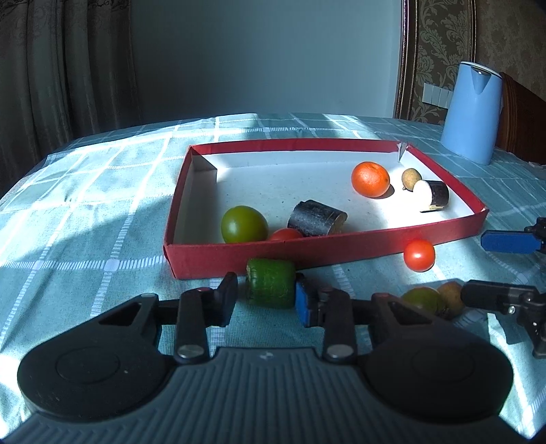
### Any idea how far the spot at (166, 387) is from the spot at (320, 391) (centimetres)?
Around 3.4 centimetres, point to point.

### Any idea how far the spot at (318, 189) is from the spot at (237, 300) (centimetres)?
Around 16.6 centimetres, point to point.

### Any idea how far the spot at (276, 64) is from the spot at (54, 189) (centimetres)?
Around 99.3 centimetres, point to point.

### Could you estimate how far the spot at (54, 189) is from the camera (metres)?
0.284 metres, roughly.

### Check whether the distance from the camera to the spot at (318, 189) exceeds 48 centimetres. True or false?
false

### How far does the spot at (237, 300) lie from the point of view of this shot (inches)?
6.3 inches or so.

